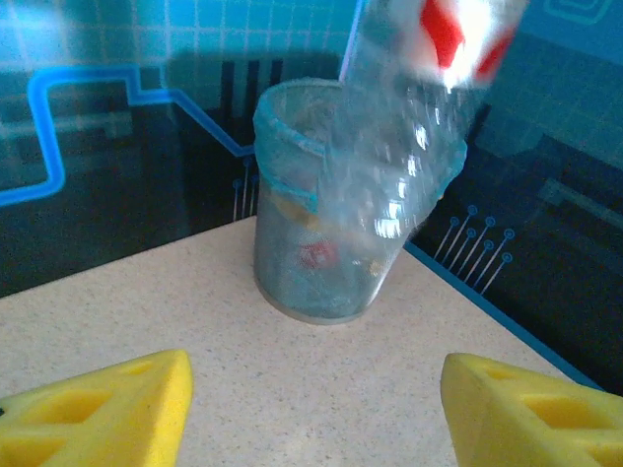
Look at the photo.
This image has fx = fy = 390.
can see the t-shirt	No.
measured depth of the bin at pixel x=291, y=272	21 inches.
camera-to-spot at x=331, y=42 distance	25 inches.
